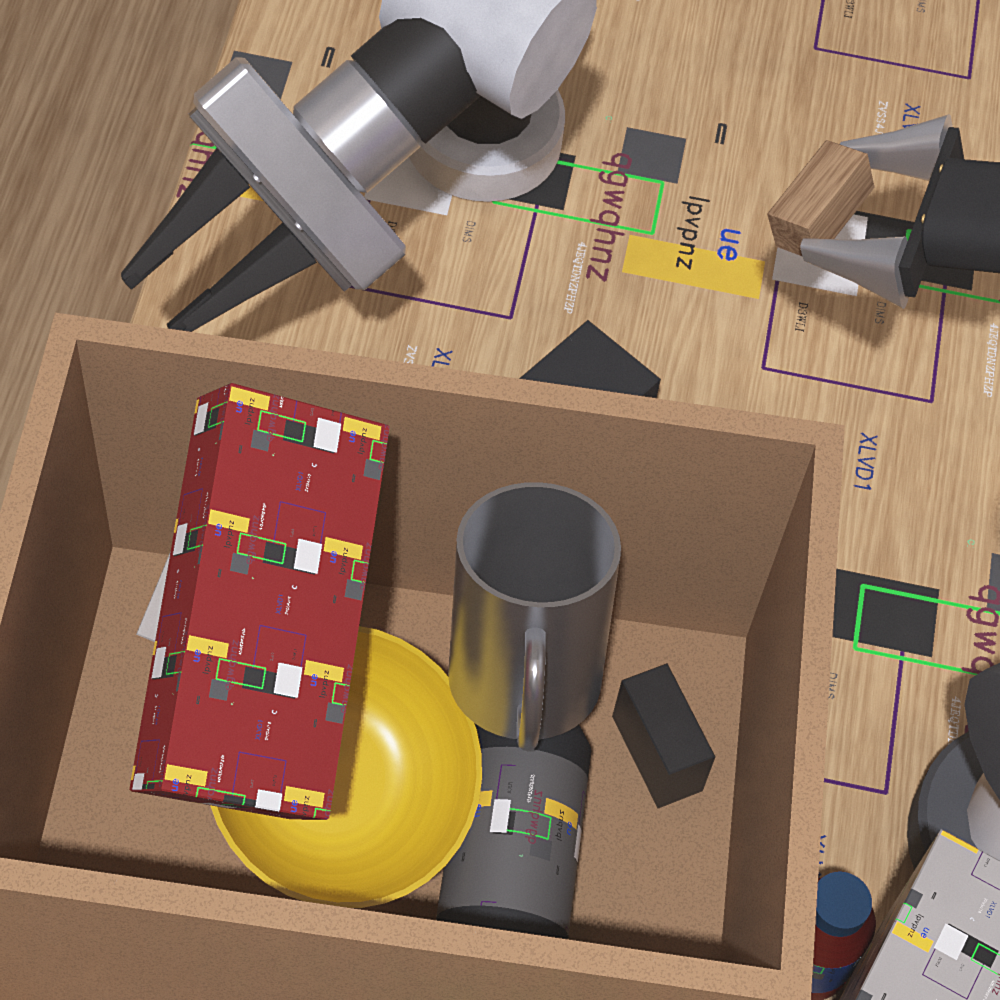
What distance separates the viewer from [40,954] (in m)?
1.058

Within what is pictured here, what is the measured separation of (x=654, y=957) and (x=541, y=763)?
0.186 metres

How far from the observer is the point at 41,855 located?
48.01 inches

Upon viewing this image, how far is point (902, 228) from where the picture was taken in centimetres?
147.2

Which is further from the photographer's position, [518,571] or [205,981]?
[518,571]

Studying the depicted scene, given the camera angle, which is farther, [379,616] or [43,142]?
[43,142]

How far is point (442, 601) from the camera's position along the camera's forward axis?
1.312 meters

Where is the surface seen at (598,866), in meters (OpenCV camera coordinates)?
(0.054, 0.201, 1.237)

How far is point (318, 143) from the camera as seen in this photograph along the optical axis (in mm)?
1171

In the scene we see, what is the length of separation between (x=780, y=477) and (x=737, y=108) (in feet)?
1.433

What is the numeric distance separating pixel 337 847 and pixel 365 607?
0.614 ft

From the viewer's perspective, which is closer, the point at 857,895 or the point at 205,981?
the point at 205,981

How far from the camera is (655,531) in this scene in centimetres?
121.9

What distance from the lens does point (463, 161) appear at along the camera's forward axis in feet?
4.697

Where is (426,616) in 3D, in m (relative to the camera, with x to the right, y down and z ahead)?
(-0.042, 0.067, 1.306)

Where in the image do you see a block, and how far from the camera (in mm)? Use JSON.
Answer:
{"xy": [821, 197], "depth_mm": 1168}

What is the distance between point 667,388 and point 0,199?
1.074m

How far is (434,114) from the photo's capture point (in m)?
1.178
